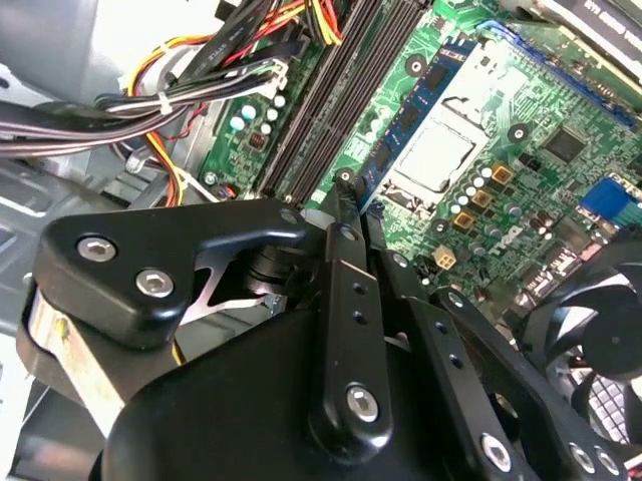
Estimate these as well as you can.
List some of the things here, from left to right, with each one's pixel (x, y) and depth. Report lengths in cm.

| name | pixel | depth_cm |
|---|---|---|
| green expansion card | [512, 224] | 26.7 |
| black cooling fan | [608, 343] | 19.2 |

